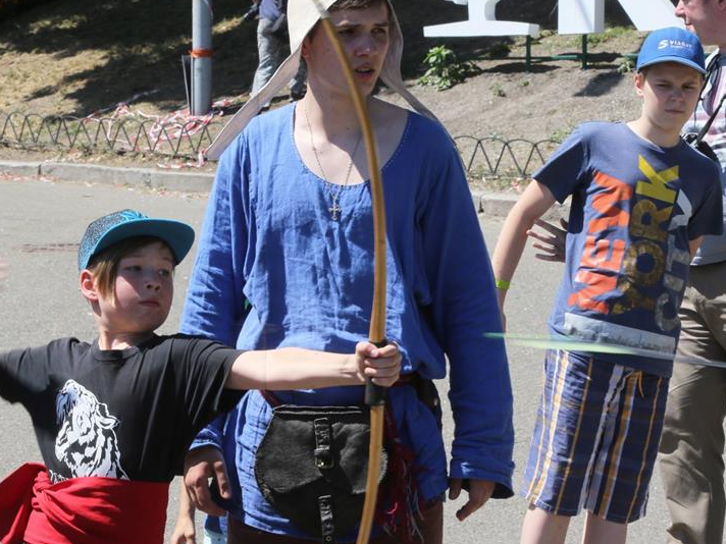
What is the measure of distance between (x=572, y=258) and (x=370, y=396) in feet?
5.03

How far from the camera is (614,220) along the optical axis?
12.3 ft

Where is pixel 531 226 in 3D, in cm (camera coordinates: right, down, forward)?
(50, -14, 392)

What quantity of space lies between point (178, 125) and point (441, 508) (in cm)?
1266

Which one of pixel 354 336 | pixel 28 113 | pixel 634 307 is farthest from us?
pixel 28 113

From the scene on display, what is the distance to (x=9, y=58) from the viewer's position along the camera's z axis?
19.9 metres

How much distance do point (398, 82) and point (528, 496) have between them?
4.86 feet

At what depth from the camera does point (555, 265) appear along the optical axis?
9.47m

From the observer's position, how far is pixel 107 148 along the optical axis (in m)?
14.7

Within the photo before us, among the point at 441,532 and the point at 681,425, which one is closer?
the point at 441,532

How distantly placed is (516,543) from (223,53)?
13830mm

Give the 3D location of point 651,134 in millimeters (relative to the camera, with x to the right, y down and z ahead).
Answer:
(832, -396, 3789)

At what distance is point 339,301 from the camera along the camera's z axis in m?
2.74

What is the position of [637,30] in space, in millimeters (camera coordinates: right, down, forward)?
(2933, -2584, 14013)

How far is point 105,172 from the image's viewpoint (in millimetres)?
13775

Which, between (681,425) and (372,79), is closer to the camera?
(372,79)

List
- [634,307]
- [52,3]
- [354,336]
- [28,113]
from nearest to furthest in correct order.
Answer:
[354,336] → [634,307] → [28,113] → [52,3]

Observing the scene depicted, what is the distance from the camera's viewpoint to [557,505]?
3.79m

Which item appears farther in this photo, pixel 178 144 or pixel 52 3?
pixel 52 3

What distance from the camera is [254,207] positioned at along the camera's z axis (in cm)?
287

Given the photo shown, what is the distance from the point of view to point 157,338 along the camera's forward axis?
2.99 metres

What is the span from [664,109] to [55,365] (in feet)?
6.13

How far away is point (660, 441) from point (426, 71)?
11740 millimetres
